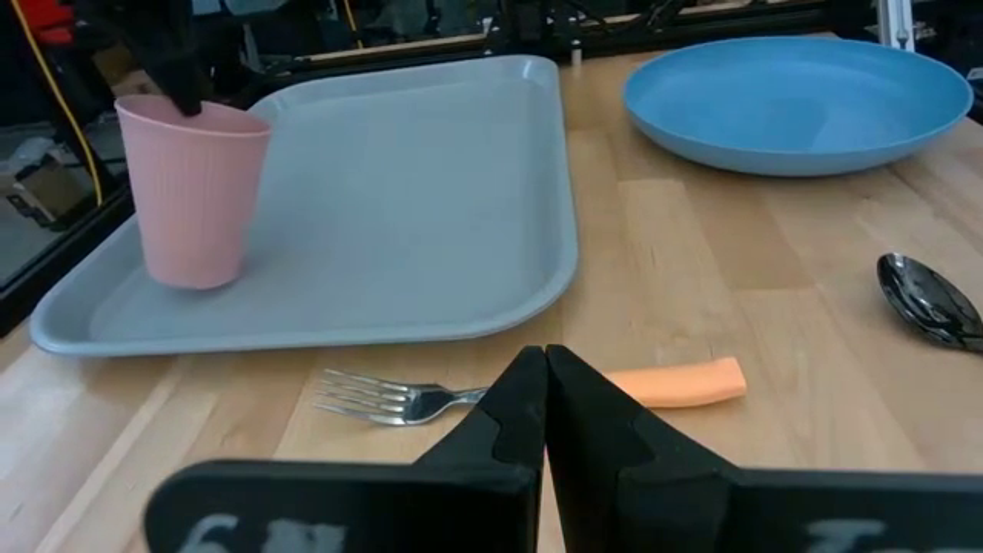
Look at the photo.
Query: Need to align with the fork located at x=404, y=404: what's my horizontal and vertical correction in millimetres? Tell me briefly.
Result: You'd go 56 mm to the left and 87 mm down.
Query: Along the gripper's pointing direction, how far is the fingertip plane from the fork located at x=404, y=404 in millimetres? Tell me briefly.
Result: The fork located at x=404, y=404 is 116 mm ahead.
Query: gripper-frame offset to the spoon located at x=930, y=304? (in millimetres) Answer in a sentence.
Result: You'd move 196 mm to the right, 35 mm down and 121 mm forward.
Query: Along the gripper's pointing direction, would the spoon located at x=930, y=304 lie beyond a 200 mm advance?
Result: no
